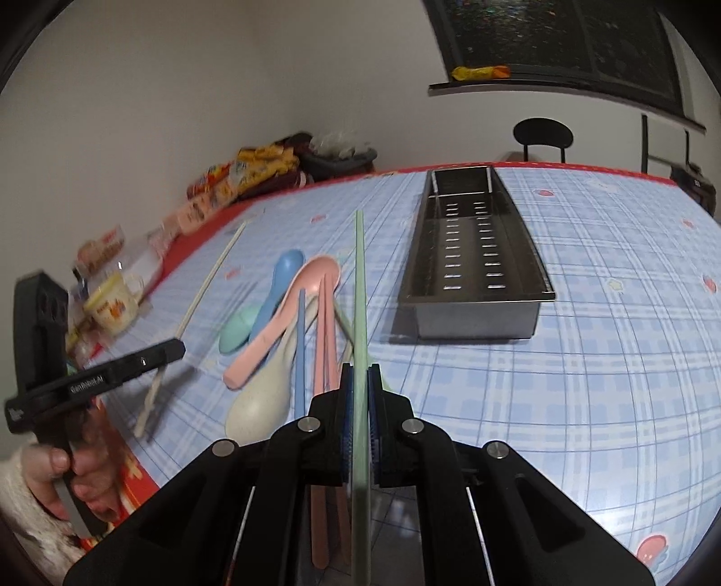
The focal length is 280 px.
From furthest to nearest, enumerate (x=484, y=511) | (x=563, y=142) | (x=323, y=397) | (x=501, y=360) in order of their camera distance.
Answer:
(x=563, y=142)
(x=501, y=360)
(x=323, y=397)
(x=484, y=511)

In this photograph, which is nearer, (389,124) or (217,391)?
(217,391)

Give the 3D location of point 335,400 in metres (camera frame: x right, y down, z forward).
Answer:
(-0.009, 0.036, 0.095)

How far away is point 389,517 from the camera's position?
0.347 ft

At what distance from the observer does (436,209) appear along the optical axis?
343 mm

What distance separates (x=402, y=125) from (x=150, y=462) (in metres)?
1.359

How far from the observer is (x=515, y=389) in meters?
0.139

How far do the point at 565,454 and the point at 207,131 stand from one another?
1.270m

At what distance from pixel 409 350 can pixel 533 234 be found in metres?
0.192

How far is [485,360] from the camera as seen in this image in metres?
0.161

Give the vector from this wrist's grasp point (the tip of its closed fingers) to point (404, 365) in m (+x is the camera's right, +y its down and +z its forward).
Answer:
(0.029, 0.007, 0.049)

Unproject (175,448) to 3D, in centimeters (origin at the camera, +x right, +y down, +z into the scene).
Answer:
(-14.8, 12.0, 16.4)

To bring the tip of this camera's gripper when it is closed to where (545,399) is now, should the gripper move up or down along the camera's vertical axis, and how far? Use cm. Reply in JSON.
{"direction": "down", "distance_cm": 2.1}

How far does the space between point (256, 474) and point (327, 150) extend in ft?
3.813

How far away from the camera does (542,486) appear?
0.047m

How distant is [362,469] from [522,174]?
0.488 metres

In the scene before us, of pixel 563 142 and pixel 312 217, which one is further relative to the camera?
pixel 563 142

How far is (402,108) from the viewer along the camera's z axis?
1018 mm

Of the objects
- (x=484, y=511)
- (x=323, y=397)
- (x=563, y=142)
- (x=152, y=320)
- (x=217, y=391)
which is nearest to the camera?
(x=484, y=511)

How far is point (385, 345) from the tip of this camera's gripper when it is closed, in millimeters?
70

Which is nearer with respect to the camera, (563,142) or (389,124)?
(563,142)

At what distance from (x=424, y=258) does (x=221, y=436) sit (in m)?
0.216

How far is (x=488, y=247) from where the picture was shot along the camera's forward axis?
9.79 inches

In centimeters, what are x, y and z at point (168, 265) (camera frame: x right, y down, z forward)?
(-46.0, -8.3, 55.2)

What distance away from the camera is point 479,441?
0.123 metres

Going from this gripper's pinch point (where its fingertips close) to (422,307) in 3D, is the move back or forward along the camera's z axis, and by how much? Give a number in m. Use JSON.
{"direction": "forward", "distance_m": 0.039}

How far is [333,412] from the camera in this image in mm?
88
